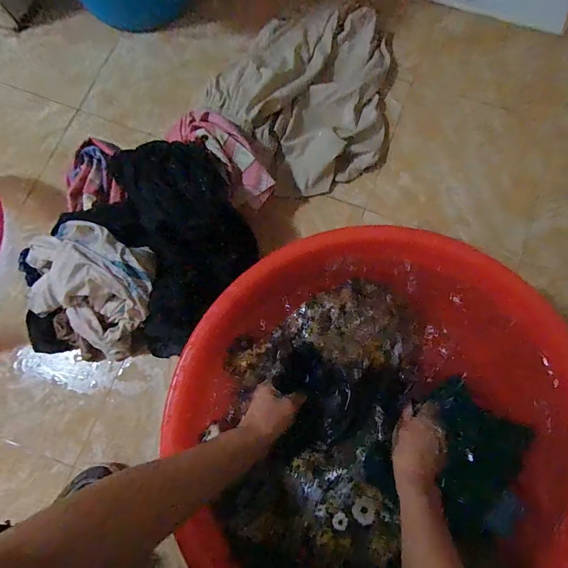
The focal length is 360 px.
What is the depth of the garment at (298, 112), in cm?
69.7
